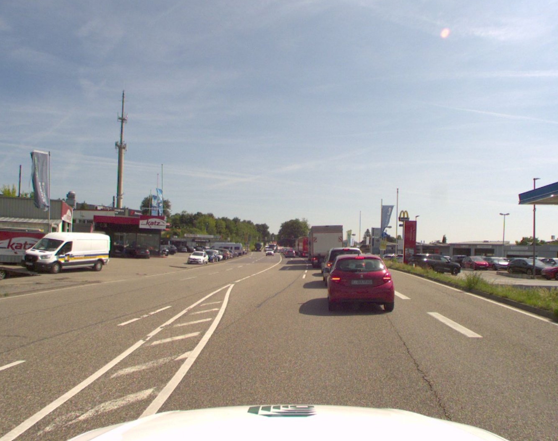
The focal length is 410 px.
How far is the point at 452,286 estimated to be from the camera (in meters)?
17.7

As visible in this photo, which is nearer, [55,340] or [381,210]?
[55,340]

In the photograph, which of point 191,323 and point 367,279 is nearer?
point 191,323

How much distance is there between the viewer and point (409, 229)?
36.8 m

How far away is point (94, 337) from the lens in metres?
7.50

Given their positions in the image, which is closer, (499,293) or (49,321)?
(49,321)

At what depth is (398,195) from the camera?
41805mm

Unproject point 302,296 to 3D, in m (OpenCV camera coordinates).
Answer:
(0.79, 2.61, 13.88)

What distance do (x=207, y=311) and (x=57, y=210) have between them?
27.7m

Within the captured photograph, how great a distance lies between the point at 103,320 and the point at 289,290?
27.4ft

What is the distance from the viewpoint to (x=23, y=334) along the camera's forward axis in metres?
7.71

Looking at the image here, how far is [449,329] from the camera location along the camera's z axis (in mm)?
7745

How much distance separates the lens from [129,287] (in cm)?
1875

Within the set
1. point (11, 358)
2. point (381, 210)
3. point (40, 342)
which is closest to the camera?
point (11, 358)

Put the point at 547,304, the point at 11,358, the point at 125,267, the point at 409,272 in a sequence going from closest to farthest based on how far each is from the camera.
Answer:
the point at 11,358 < the point at 547,304 < the point at 409,272 < the point at 125,267

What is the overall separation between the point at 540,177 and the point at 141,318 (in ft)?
117

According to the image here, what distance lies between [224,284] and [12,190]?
2179 inches

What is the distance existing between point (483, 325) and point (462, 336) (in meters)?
1.33

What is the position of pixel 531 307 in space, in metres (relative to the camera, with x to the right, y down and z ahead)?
(6.37, 2.19, 10.23)

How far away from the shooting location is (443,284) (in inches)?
732

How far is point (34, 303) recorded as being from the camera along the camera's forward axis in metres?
12.9

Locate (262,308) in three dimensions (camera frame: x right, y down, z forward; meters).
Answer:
(-0.47, 2.42, 11.09)

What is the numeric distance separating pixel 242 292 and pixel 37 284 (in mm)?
10406
